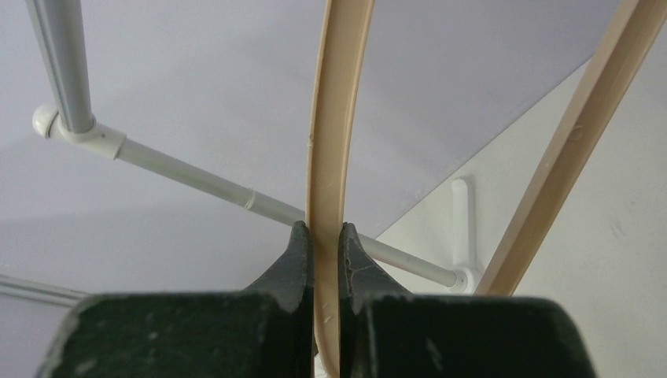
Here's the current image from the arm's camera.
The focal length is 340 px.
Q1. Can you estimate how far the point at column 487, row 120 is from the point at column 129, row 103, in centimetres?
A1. About 57.3 centimetres

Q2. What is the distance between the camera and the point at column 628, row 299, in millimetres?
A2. About 365 millimetres

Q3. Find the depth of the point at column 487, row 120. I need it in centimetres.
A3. About 57.5 centimetres

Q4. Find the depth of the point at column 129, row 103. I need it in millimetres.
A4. About 508 millimetres

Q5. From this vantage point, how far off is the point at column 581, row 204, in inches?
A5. About 17.3 inches

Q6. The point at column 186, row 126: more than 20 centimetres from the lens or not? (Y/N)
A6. Y

